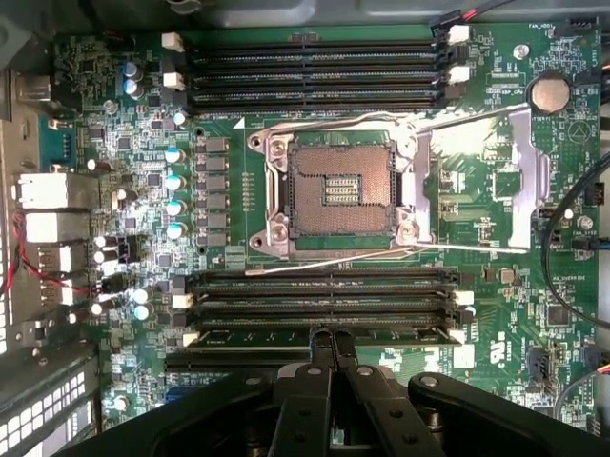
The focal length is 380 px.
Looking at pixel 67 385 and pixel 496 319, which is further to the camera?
pixel 496 319

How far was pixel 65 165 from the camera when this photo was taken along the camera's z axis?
0.207 metres

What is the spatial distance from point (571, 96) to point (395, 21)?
4.07 inches

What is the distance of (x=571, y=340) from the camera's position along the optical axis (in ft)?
0.683

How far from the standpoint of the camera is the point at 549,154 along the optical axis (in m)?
0.204

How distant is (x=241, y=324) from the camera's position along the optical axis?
0.688 ft

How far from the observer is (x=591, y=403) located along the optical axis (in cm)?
20.9

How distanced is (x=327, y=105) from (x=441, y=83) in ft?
0.198

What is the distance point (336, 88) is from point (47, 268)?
184 millimetres

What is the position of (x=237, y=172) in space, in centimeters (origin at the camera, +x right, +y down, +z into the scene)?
(-3.7, -3.3, 20.9)

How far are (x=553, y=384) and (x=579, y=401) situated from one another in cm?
1.7

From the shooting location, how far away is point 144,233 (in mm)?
213

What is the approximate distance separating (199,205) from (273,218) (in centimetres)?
4.2

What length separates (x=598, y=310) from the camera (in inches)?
8.19

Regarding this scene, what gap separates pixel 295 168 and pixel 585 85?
16.4cm

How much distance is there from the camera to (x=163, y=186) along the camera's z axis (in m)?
0.211

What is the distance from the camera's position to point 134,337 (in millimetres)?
216

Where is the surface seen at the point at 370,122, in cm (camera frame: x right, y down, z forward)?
(3.6, -6.1, 20.6)

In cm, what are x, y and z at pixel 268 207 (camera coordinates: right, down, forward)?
(-2.0, -1.4, 20.6)
